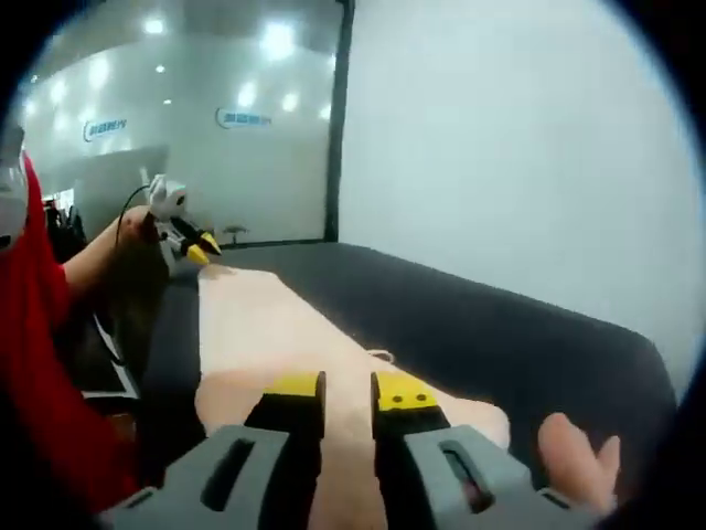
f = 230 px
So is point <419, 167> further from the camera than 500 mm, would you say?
Yes.
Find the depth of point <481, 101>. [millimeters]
Around 457 mm.
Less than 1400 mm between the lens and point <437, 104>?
Yes.
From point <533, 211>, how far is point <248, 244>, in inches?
Roughly 39.9 in in a straight line.
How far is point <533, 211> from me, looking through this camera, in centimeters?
That's 42.1 cm.
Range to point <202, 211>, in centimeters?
About 78.2 cm from the camera.
